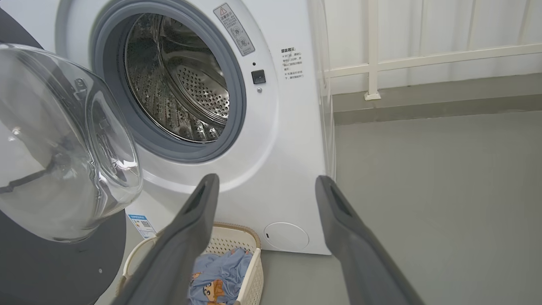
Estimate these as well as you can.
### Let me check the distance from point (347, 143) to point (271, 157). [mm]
644 mm.

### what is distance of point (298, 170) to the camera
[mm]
463 mm.

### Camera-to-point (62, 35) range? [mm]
426 mm.

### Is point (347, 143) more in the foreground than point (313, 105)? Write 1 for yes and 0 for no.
0

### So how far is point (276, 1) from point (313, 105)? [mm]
157 mm.

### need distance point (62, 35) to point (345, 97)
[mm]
1104 mm.

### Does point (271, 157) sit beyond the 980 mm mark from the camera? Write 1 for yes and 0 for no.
0

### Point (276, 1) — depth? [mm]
318 mm.

